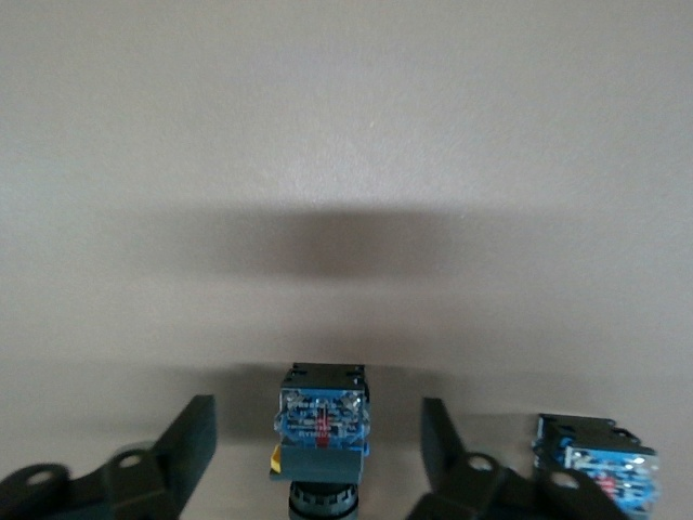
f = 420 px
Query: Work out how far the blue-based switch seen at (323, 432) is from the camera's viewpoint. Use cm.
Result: Looks like 16.0 centimetres.
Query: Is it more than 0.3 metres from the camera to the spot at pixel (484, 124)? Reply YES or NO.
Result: NO
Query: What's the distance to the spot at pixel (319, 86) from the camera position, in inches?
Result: It's 6.8 inches away.
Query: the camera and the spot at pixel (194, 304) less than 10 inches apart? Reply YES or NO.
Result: YES
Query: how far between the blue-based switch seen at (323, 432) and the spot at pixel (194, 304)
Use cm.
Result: approx 7.9 centimetres
